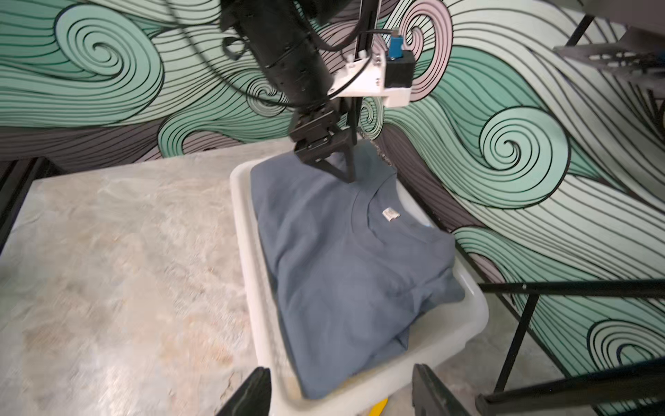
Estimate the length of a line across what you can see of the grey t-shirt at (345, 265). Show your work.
True size: about 24.8 cm
Endpoints: (272, 283), (453, 240)
Size in the image = sqrt((453 - 272)^2 + (283 - 240)^2) = 186 px
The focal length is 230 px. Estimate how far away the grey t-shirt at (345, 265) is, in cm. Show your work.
Depth = focal length * true size / size in the image = 230 * 24.8 / 186 = 30.7 cm
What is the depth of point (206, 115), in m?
0.563
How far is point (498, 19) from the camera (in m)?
0.338
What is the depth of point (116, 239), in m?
0.374
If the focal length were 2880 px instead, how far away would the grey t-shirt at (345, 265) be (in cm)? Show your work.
Depth = focal length * true size / size in the image = 2880 * 24.8 / 186 = 384.0 cm
